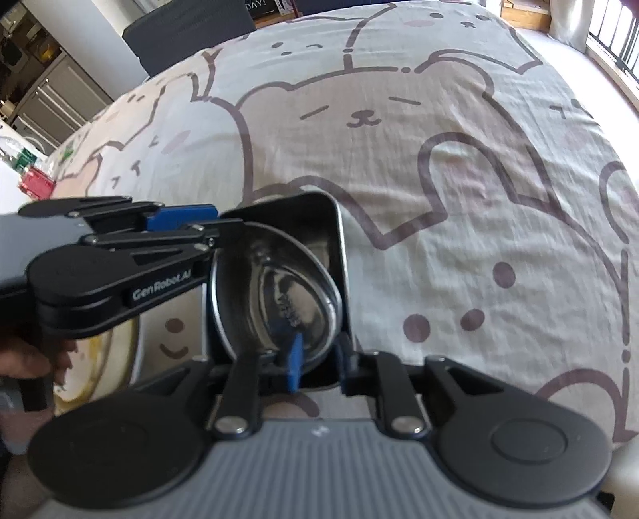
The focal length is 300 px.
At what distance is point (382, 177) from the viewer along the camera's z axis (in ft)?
0.865

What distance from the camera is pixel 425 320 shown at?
21.6cm

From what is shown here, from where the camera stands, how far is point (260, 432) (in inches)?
2.20

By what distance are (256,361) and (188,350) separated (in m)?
0.203

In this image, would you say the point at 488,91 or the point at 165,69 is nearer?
the point at 488,91

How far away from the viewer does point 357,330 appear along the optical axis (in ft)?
0.745

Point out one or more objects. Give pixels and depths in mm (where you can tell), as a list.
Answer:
- black square dish (340,248)
- round steel bowl (280,296)
- cream plate (104,359): 204 mm

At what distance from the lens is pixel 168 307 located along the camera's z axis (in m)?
0.277

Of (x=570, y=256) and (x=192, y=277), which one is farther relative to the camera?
(x=570, y=256)

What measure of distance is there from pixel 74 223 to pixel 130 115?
50.5 centimetres

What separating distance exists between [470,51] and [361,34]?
171 mm

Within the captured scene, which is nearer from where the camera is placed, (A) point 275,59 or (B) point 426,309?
(B) point 426,309

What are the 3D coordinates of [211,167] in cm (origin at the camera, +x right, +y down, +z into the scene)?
(-12.9, -12.3, 32.4)

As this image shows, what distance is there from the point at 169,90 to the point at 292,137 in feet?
1.102

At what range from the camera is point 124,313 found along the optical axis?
95 millimetres

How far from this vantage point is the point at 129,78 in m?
1.589

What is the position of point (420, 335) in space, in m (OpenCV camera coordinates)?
(0.077, 0.049, 0.213)

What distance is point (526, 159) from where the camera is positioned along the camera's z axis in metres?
0.231
